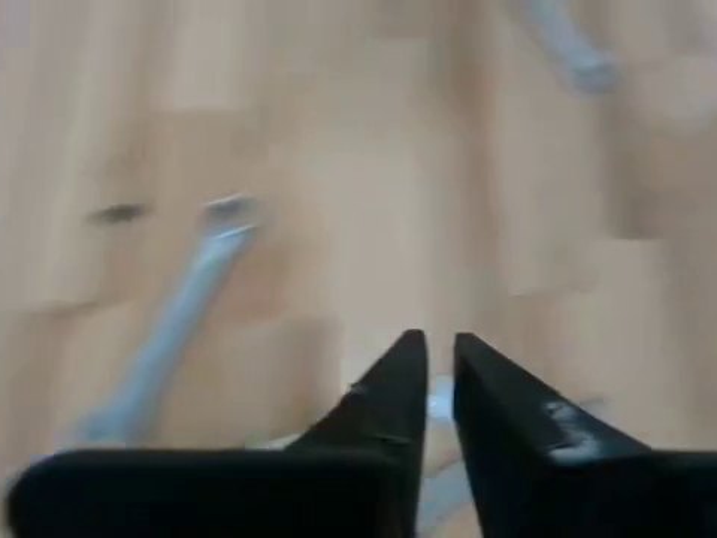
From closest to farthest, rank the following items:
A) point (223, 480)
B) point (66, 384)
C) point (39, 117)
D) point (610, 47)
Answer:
point (223, 480) → point (66, 384) → point (39, 117) → point (610, 47)

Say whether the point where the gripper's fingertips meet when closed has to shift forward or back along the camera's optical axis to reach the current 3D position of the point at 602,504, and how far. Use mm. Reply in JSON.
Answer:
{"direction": "back", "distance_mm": 66}

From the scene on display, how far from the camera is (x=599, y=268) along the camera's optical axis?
245mm

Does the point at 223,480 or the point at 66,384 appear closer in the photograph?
the point at 223,480

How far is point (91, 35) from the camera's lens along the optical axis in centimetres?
25.6

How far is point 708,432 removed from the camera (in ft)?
0.73

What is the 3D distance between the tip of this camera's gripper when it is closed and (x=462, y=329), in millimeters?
124

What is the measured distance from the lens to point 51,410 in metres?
0.20

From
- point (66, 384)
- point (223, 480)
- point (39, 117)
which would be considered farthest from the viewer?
point (39, 117)

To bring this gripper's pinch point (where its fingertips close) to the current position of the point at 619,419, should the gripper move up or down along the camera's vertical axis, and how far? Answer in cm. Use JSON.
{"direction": "down", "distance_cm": 5.3}

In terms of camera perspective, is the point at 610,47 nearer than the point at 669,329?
No

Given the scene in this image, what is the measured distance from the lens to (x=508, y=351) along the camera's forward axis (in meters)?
0.23

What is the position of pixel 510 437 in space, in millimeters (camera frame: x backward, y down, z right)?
(-65, 23, 21)

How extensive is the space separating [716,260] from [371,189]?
0.20m

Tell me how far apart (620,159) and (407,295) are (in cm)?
15.3

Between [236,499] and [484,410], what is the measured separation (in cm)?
5.1

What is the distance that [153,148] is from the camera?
24.0 cm

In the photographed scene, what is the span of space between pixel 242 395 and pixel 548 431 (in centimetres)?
16.9

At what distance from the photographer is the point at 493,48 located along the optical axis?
28.2cm

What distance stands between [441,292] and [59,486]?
20.6 centimetres

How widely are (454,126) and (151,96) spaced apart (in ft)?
0.51

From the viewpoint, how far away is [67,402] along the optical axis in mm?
203

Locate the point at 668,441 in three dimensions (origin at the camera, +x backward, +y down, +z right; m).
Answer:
(-0.221, 0.083, 0.150)

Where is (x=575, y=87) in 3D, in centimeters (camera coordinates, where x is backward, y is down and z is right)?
(-27.9, -10.9, 13.0)

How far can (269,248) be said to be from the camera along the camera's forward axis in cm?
23.1

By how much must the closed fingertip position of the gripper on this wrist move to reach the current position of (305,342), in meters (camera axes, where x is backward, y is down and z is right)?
(-0.111, 0.014, -0.042)

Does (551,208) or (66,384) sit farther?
(551,208)
